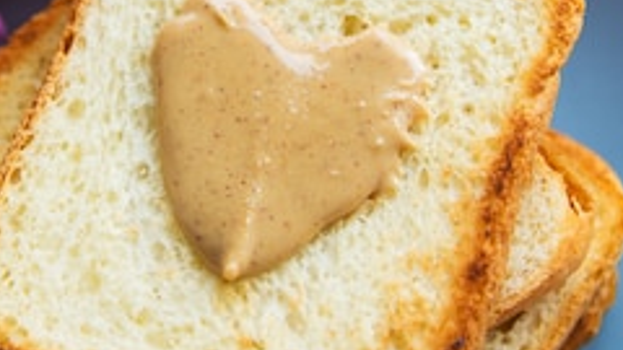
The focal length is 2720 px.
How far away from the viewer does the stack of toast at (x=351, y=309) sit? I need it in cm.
48.9 cm
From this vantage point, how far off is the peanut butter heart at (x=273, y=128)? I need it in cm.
48.8 cm
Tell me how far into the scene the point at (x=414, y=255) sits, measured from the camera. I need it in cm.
49.0 cm
